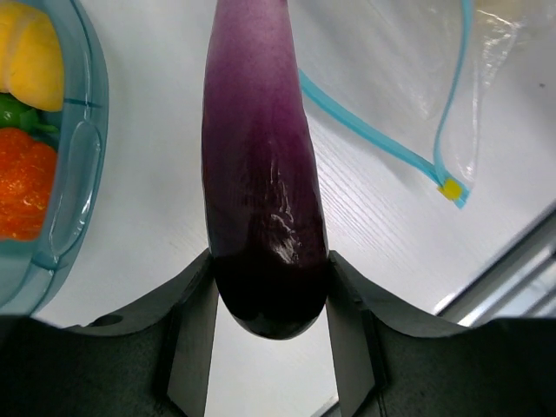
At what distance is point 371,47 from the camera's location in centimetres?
26.9

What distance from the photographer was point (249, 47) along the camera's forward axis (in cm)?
11.5

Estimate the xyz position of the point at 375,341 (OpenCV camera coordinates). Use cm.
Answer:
(2.0, 2.7, 6.9)

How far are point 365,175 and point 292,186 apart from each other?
0.188m

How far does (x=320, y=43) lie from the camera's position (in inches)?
10.46

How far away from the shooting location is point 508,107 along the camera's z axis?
286 mm

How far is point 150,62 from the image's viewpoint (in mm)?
260

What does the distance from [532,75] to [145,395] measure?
0.356m

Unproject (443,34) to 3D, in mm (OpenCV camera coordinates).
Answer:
(132, -143, 269)

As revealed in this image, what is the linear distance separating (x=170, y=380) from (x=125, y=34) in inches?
10.58

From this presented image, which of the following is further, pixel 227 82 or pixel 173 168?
pixel 173 168

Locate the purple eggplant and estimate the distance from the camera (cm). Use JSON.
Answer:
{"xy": [261, 174], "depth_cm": 11.3}

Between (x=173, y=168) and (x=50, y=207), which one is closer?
(x=50, y=207)

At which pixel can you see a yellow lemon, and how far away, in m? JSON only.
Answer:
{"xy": [30, 52], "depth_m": 0.208}

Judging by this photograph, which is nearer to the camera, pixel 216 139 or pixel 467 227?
pixel 216 139

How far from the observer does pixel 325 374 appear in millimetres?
323

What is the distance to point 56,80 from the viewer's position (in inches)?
8.73

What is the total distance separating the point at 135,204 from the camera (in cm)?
28.0

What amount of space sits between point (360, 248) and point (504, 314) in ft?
0.522
